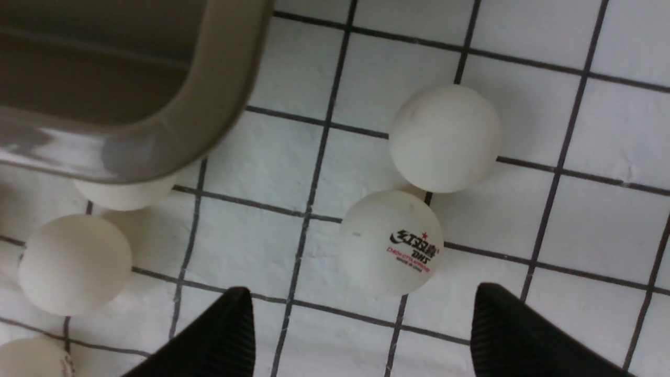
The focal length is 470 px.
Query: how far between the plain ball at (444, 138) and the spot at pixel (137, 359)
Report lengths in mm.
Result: 167 millimetres
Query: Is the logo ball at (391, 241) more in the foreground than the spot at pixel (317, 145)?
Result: Yep
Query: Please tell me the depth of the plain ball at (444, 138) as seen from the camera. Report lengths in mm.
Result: 160 millimetres
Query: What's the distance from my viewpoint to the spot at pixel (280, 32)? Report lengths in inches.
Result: 7.7 inches
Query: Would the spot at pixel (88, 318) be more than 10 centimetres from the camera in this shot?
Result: Yep
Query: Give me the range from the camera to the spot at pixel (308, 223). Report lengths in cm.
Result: 20.3 centimetres
